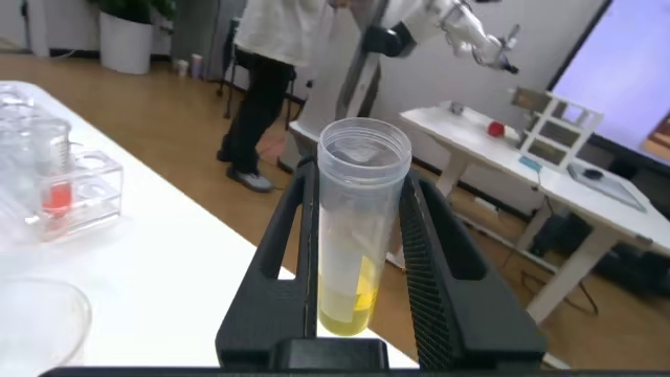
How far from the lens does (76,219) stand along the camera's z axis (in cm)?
38.8

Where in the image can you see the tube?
(356,241)

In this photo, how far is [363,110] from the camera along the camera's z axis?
291.6 centimetres

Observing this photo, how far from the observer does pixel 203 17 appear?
2.999m

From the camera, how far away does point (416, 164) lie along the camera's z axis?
3.267 meters

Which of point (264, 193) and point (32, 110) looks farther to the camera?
point (264, 193)

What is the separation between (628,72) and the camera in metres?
2.048

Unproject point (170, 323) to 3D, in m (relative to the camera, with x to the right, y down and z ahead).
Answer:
(-0.157, 0.126, 0.326)

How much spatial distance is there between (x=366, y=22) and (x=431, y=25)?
0.330m

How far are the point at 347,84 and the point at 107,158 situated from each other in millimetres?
1668

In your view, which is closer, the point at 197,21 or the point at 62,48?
the point at 62,48

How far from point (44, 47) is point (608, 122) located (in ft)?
13.164

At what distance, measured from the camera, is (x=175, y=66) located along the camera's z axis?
10.396ft

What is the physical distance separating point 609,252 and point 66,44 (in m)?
4.382

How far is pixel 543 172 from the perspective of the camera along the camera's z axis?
1433mm

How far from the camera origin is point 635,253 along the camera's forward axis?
8.082ft

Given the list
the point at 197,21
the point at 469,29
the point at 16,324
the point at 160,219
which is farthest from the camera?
the point at 197,21

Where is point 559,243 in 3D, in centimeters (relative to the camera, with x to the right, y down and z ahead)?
(167.1, 37.7, 247.6)
